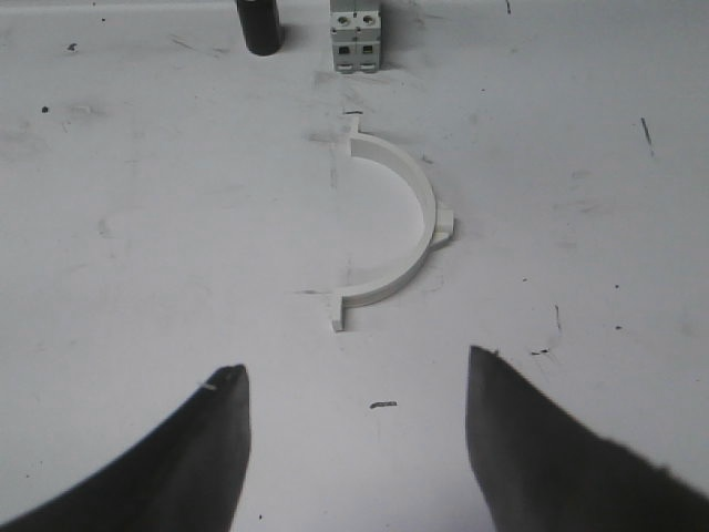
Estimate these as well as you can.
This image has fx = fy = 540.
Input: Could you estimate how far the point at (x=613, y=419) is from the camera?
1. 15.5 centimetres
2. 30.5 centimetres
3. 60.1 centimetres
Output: 2.
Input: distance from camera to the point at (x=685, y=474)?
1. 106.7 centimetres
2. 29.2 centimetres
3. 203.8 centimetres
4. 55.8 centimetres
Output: 2.
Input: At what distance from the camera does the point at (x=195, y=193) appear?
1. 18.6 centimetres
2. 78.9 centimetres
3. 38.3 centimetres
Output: 3.
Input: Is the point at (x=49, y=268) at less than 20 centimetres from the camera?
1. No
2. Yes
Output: 1.
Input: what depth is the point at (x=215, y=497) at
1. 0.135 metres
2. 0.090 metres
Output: 2.
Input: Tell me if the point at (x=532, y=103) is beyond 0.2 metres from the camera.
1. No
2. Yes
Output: 2.
